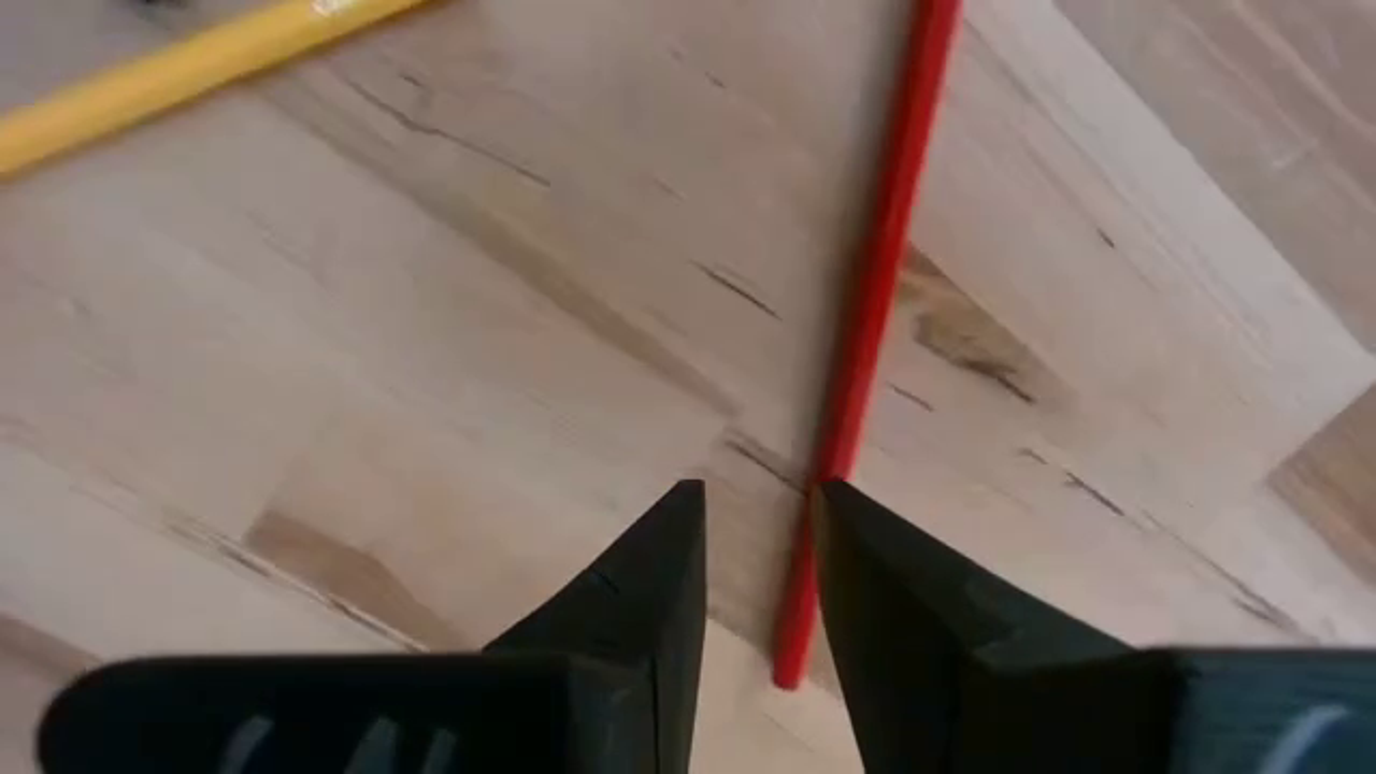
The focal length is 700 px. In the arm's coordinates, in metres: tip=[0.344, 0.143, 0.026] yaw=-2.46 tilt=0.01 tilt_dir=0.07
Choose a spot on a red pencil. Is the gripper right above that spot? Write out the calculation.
Red pencil: pixel (833, 452)
Where the gripper would land: (754, 424)
Gap right in the picture ≈ 0.016 m
Gap up in the picture ≈ -0.007 m
Picture right, in the arm's axes = (cos(yaw), sin(yaw)) = (cos(-2.46), sin(-2.46)) = (-0.777, -0.630)
Picture up, in the arm's axes = (-sin(yaw), cos(yaw)) = (0.630, -0.777)
Move = gap right × picture right + gap up × picture up = 0.016 × (-0.777, -0.630) + (-0.007) × (0.630, -0.777) = (-0.017, -0.005) m
Goal = tip + move = (0.344, 0.143) + (-0.017, -0.005) = (0.327, 0.138) m
Distance to move = √((-0.017)² + (-0.005)²) = 0.018 m
Lined up (within 0.02 m)? 0.018 < 0.02, so yes
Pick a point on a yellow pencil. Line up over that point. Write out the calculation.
Yellow pencil: pixel (254, 41)
Where the gripper would land: (754, 424)
Gap right in the picture ≈ -0.082 m
Gap up in the picture ≈ 0.068 m
Picture right, in the arm's axes = (cos(yaw), sin(yaw)) = (cos(-2.46), sin(-2.46)) = (-0.777, -0.630)
Picture up, in the arm's axes = (-sin(yaw), cos(yaw)) = (0.630, -0.777)
Move = gap right × picture right + gap up × picture up = -0.082 × (-0.777, -0.630) + 0.068 × (0.630, -0.777) = (0.107, -0.001) m
Goal = tip + move = (0.344, 0.143) + (0.107, -0.001) = (0.451, 0.142) m
Distance to move = √(0.107² + (-0.001)²) = 0.107 m
Lined up before the move (within 0.02 m)? 0.107 ≥ 0.02, so no
